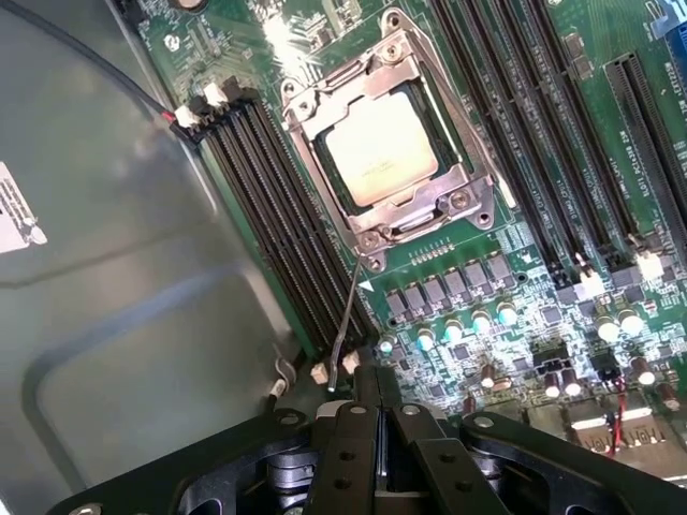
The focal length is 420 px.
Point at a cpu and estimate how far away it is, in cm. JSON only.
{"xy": [381, 147], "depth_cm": 19.0}
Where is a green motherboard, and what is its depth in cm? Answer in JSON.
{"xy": [537, 290], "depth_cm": 19.4}
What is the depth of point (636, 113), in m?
0.156
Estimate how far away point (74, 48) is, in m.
0.185
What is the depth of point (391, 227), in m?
0.204
